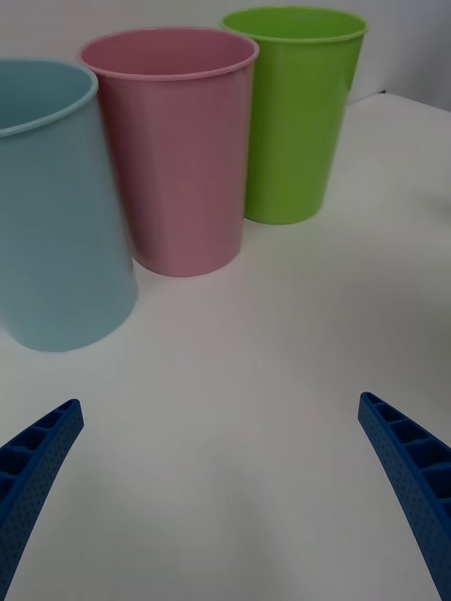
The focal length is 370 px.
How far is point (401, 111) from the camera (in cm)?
78.7
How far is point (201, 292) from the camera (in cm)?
43.9
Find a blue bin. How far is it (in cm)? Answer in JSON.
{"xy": [56, 217], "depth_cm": 27.6}
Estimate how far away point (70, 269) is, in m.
0.315
